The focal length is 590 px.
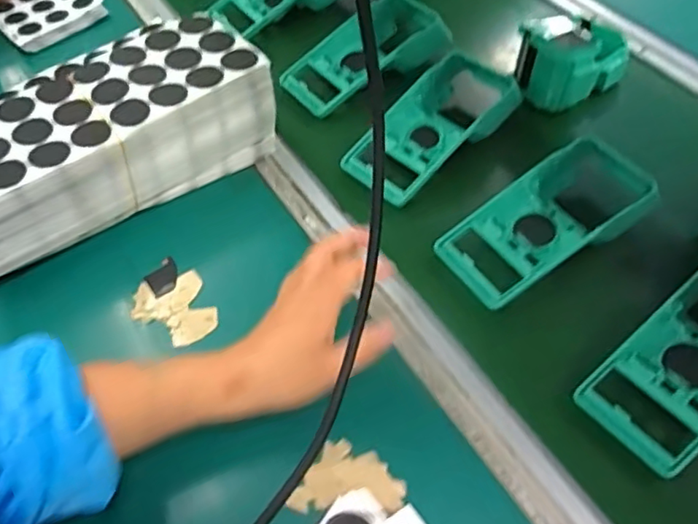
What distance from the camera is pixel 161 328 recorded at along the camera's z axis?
1.563 feet

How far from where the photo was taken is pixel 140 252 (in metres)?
0.537

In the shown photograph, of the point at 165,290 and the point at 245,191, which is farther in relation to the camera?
the point at 245,191

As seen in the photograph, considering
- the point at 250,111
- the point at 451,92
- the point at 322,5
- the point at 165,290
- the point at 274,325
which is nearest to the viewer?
the point at 274,325

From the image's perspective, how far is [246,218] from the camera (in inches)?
21.93

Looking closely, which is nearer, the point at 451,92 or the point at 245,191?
the point at 245,191

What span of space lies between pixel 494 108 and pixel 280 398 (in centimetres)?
36.7

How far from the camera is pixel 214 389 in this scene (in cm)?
37.1

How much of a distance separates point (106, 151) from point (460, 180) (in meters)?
0.338

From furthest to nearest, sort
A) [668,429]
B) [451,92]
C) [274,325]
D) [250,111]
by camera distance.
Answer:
1. [451,92]
2. [250,111]
3. [668,429]
4. [274,325]

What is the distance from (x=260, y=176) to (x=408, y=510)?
0.343 m

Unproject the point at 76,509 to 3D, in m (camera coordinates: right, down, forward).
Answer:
(-0.166, 0.151, 0.339)

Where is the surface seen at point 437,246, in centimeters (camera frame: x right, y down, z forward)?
(7.7, -1.4, 52.9)

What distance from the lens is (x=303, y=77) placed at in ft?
2.188

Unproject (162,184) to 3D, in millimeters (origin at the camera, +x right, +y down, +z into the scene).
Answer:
(-175, -73, 539)

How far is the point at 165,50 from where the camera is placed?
55.2 centimetres

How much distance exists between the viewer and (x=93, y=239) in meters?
0.532

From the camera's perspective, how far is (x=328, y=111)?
0.637 m

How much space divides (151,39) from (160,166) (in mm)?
135

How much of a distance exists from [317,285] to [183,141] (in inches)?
8.59

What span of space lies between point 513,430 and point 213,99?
1.214 ft

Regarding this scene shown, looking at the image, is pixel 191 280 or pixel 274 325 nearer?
pixel 274 325

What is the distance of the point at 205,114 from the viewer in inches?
20.59
